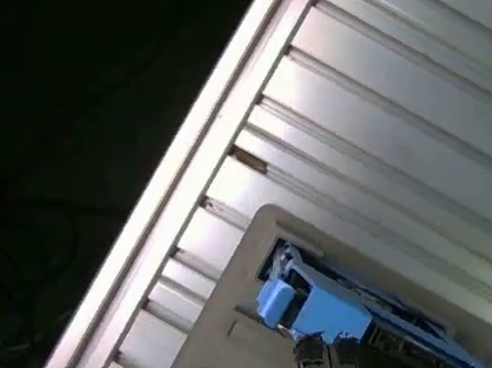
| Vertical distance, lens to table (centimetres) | 37.4 |
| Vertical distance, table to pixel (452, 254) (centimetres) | 0.0 |
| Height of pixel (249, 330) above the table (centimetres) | 1.8 |
